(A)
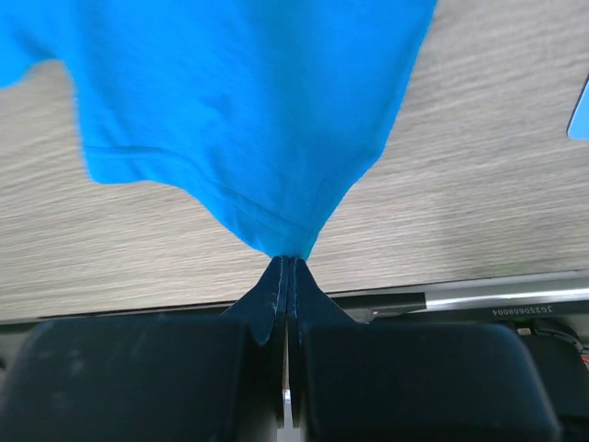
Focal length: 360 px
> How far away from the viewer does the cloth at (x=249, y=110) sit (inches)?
6.9in.
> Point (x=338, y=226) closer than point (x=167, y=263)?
Yes.
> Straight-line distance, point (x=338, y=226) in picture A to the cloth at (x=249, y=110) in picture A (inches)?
3.3in.
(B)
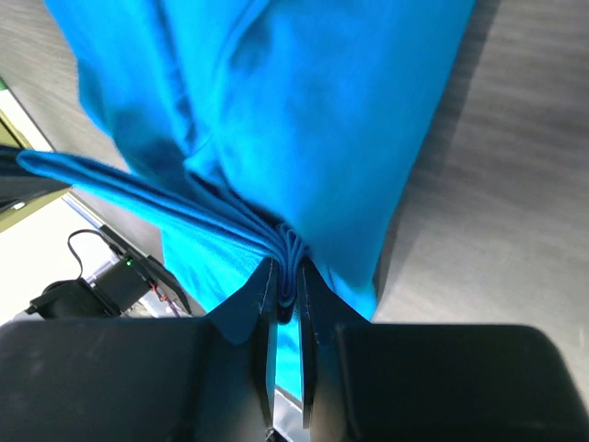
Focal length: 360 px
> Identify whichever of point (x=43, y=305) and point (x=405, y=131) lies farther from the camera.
Point (x=43, y=305).
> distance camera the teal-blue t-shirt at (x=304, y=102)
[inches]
3.9in.
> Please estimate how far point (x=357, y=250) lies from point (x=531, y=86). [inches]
2.9in.
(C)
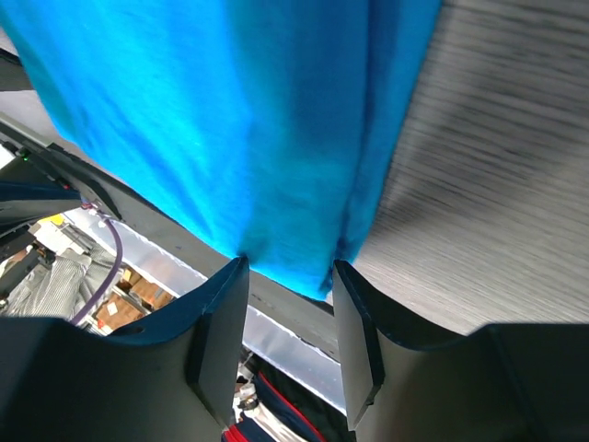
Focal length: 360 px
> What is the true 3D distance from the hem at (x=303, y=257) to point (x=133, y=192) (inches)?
8.9in.
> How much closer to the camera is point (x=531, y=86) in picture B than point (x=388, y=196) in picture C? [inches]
1.7in.
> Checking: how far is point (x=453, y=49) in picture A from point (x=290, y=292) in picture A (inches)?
4.8in.
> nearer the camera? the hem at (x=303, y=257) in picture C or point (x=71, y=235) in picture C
The hem at (x=303, y=257) in picture C.
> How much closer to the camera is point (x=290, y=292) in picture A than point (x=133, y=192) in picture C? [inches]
8.1in.
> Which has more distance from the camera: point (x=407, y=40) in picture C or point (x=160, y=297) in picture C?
Point (x=160, y=297) in picture C.
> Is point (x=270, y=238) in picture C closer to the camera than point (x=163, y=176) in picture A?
Yes.
